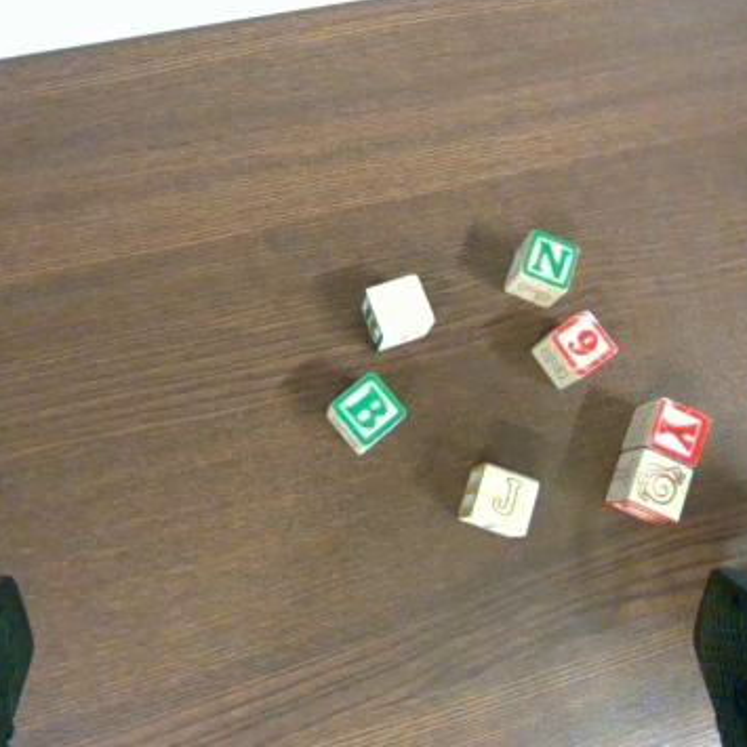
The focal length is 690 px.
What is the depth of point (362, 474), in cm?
38.4
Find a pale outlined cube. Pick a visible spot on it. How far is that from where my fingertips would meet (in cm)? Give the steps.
Where the fingertips would meet: at (362, 610), depth ≈ 9.5 cm
Pale outlined cube: at (499, 493), depth ≈ 35.8 cm
Ahead = object depth - fingertip depth = 35.8 - 9.5 = 26.3 cm
Right of the fingertips ≈ 6.9 cm
Down from the fingertips ≈ 3.1 cm
Total distance = √(ahead² + right² + down²) = √(26.3² + 6.9² + 3.1²) = 27.4 cm
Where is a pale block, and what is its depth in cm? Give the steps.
Pixel: (649, 485)
Opposite edges: (640, 517), (660, 455)
Size in pixels = √((660 - 640)² + (517 - 455)²) = 65 px
Real size ≈ 3.6 cm
Distance from the camera = focal length · real size / size in pixels = 690 · 3.6 / 65 = 38.2 cm
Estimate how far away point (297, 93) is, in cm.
44.2
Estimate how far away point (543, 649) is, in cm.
36.9
